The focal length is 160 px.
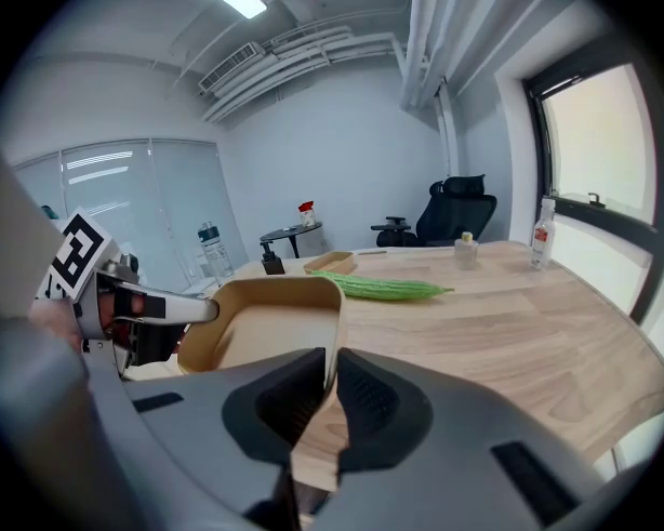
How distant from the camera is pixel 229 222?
2291 mm

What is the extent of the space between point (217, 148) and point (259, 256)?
1.922 meters

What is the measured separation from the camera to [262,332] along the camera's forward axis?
0.154 m

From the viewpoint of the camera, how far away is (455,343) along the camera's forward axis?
20.4 centimetres

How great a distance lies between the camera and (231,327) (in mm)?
161

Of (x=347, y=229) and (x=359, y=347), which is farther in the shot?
(x=347, y=229)

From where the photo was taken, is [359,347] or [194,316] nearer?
[194,316]

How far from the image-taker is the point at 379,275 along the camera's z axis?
0.464 metres

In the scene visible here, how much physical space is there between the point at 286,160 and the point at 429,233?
2016 mm

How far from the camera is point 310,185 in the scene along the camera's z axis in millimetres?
2047

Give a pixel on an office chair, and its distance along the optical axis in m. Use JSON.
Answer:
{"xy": [454, 207], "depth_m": 0.972}

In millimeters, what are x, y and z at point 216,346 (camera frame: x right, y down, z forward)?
(-128, 90, 147)

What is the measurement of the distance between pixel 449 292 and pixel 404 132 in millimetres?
2078

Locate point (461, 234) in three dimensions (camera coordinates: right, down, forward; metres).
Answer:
(0.812, -0.199, 0.865)

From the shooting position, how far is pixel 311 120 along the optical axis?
1702mm

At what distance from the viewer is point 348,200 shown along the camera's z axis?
2010 millimetres

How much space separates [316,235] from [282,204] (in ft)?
2.175

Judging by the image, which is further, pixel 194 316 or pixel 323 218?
pixel 323 218
